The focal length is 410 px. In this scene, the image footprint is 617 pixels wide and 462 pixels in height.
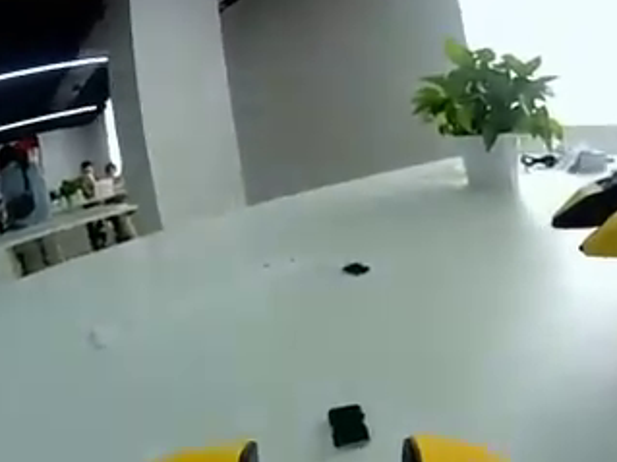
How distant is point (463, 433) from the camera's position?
22.9 centimetres

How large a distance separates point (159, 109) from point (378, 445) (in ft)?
9.318

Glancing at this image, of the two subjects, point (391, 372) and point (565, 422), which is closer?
point (565, 422)

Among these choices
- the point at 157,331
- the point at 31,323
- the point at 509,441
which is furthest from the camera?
the point at 31,323

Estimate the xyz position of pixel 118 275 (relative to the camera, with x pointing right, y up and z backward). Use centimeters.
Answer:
(-37.4, -8.4, -75.0)

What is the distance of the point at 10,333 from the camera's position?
1.564 feet

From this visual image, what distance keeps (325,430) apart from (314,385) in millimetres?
62

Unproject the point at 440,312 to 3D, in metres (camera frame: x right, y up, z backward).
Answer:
(0.143, -0.088, -0.428)

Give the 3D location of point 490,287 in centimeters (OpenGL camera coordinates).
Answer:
(22.6, -6.8, -47.5)

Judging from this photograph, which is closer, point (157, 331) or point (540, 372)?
point (540, 372)

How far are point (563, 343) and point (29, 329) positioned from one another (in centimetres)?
66.0

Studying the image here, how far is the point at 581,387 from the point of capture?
0.804 feet

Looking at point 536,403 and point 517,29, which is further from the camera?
point 517,29

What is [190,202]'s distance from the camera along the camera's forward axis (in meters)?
2.895

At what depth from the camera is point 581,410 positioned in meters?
0.219

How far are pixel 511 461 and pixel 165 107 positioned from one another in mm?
2925

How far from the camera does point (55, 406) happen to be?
29.4cm

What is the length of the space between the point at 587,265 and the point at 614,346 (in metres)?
0.248

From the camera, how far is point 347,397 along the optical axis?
29.3 cm

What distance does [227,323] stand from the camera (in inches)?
18.17

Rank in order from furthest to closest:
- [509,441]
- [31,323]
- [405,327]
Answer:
[31,323] → [405,327] → [509,441]

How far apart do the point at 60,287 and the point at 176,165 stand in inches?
87.40

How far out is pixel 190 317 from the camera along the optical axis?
0.491m
